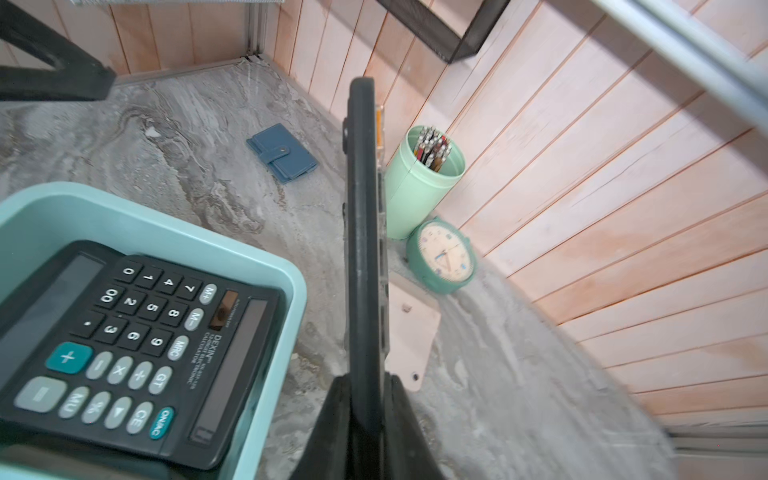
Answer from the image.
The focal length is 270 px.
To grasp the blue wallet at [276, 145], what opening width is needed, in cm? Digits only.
10.6
